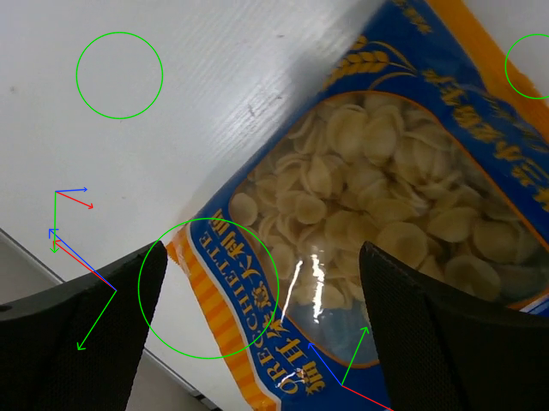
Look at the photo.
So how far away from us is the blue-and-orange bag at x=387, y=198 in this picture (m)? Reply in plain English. The photo places the blue-and-orange bag at x=387, y=198 at a depth of 0.154 m.
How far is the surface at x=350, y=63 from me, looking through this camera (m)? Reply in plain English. The distance from the camera to the surface at x=350, y=63 is 0.162 m.
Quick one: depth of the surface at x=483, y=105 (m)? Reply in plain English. From the lens, the surface at x=483, y=105 is about 0.139 m away.
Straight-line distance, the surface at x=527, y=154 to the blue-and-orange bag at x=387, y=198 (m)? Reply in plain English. The 3D distance between the surface at x=527, y=154 and the blue-and-orange bag at x=387, y=198 comes to 0.055 m.
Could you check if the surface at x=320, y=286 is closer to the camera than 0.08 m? no
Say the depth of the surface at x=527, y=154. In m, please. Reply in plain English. From the viewpoint of this photo, the surface at x=527, y=154 is 0.127 m away.
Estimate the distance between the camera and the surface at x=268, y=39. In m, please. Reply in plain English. The depth at the surface at x=268, y=39 is 0.204 m.
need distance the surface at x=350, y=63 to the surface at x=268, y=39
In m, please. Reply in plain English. The straight-line distance between the surface at x=350, y=63 and the surface at x=268, y=39 is 0.067 m.
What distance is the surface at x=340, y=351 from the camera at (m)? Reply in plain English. The distance between the camera and the surface at x=340, y=351 comes out to 0.178 m.
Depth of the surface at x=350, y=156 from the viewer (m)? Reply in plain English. The surface at x=350, y=156 is at a depth of 0.162 m.
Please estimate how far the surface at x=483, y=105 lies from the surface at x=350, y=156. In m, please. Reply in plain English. The surface at x=483, y=105 and the surface at x=350, y=156 are 0.058 m apart.
